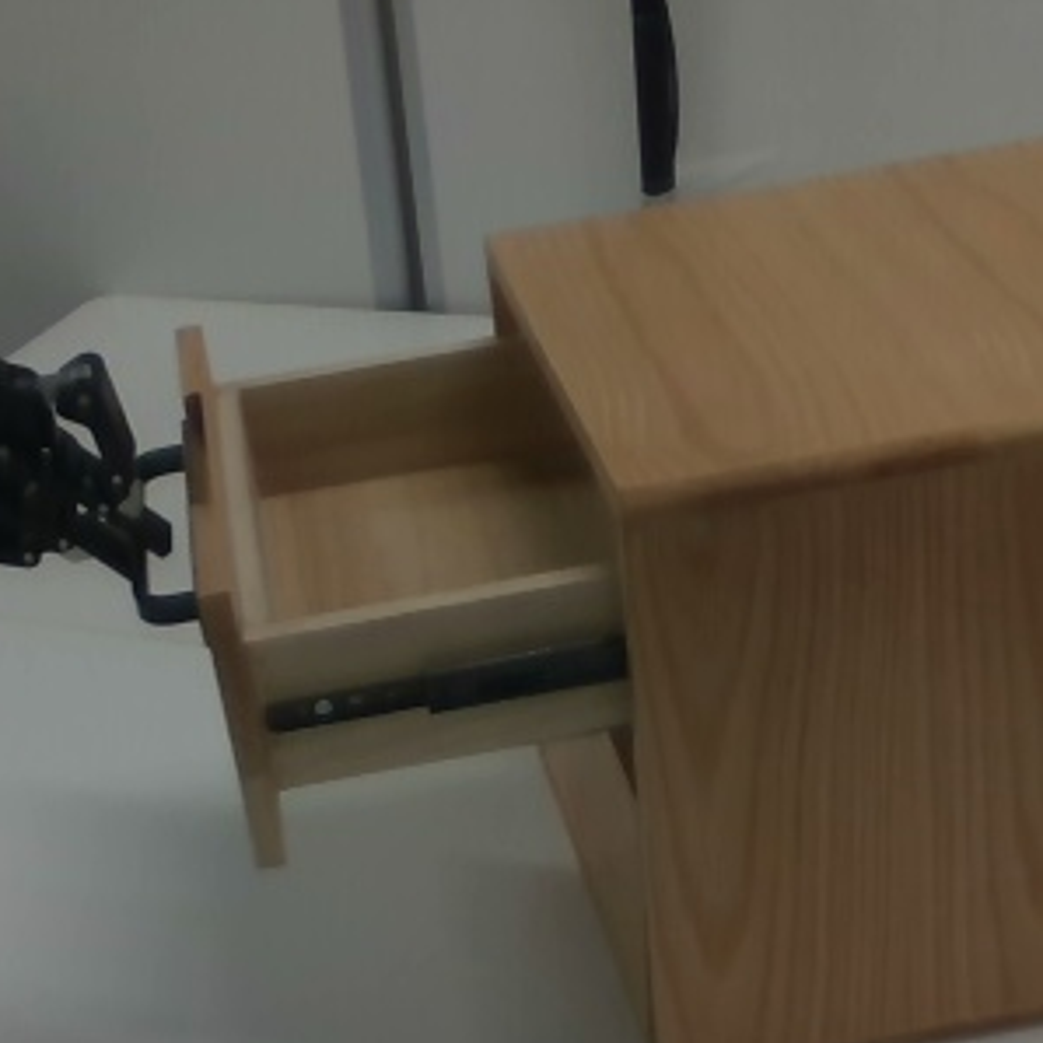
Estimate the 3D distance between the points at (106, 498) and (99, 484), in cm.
0.7
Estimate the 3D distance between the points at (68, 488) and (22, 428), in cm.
3.6
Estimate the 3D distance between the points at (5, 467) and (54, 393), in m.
0.041
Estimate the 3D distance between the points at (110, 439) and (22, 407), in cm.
4.2
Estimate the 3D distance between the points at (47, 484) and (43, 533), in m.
0.035
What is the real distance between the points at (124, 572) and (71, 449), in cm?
6.8
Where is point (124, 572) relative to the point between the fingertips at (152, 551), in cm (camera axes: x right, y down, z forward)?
-1.3, 1.1, -0.6
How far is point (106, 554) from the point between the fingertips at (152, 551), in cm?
2.6
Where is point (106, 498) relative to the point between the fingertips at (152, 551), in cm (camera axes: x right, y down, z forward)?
-1.7, -2.0, -4.3
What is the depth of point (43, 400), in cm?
95.4
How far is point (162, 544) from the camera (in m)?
1.020
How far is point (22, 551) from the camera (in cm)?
101.2
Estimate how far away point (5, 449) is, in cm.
95.7
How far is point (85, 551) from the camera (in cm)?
102.1
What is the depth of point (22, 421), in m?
0.956
